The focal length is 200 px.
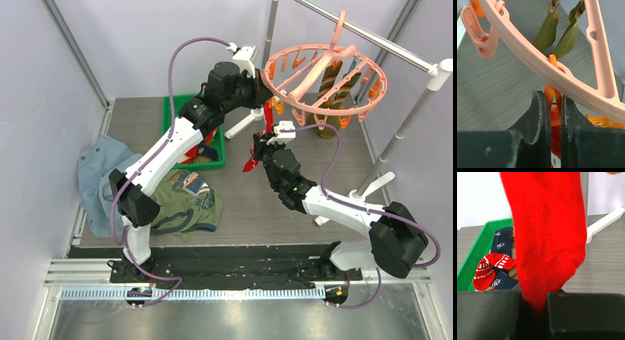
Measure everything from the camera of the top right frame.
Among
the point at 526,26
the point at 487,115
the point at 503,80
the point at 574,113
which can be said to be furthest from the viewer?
the point at 526,26

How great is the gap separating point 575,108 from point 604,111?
1.9 centimetres

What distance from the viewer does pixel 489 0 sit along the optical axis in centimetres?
12.8

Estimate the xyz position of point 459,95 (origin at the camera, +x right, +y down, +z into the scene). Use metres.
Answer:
(-0.193, 0.027, 0.490)

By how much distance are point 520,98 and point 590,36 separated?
41.0cm

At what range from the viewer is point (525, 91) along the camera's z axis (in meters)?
0.545

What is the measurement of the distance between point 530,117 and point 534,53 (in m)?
0.037

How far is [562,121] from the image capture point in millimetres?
90

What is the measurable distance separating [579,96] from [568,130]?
0.040 meters

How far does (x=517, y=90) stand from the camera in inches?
21.22

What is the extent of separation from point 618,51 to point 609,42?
0.044 meters

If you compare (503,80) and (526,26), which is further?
(526,26)

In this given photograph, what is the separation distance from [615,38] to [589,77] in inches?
6.76

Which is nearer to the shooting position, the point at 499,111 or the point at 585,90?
the point at 585,90

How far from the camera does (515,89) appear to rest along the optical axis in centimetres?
53.8

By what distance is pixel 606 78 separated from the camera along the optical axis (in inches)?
4.74

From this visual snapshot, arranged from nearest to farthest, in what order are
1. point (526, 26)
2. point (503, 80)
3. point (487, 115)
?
point (487, 115), point (503, 80), point (526, 26)

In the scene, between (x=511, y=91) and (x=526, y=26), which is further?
(x=526, y=26)

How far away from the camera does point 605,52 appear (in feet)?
0.423

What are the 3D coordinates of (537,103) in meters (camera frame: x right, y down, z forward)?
(-0.002, 0.011, 0.115)

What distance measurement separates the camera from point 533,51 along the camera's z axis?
11.2 centimetres

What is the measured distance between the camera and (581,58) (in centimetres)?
64.8

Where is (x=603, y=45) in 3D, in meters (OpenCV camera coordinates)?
(0.043, -0.026, 0.133)
